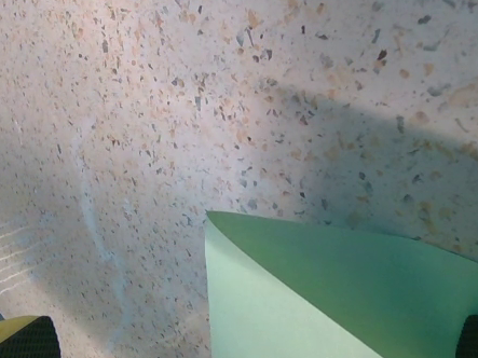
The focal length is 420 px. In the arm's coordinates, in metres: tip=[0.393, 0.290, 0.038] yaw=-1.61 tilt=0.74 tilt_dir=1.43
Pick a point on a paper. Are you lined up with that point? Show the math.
Paper: at (313, 302)
Spot straight below the gripper: (281, 320)
Offset right in the picture ≈ 0.008 m
Offset up in the picture ≈ 0.008 m
Picture right, in the arm's axes = (cos(yaw), sin(yaw)) = (cos(-1.61), sin(-1.61)) = (-0.039, -0.999)
Picture up, in the arm's axes = (-sin(yaw), cos(yaw)) = (0.999, -0.039)
Move = offset right × picture right + offset up × picture up = 0.008 × (-0.039, -0.999) + 0.008 × (0.999, -0.039) = (0.008, -0.008) m
Goal = tip + move = (0.393, 0.290) + (0.008, -0.008) = (0.401, 0.282) m
Length of the move = √(0.008² + (-0.008)²) = 0.011 m
Lined up (within 0.02 m)? 0.011 < 0.02, so yes
